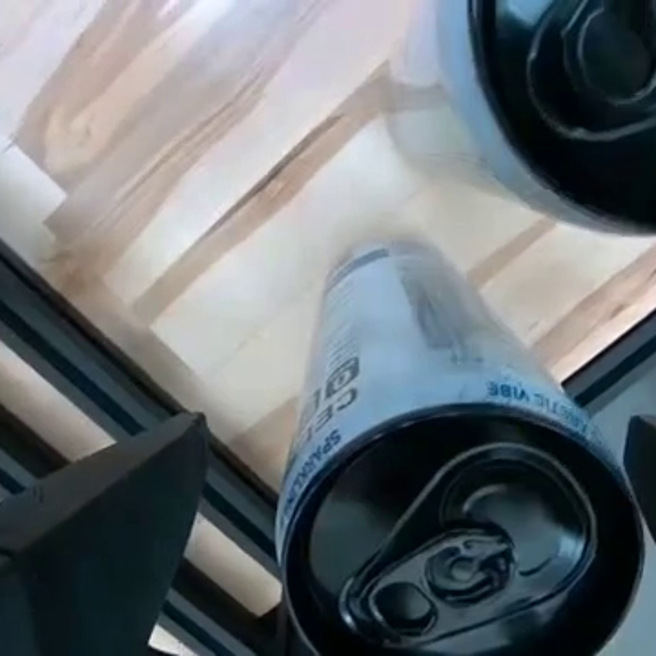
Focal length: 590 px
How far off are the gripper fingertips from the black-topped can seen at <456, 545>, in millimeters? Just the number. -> 25
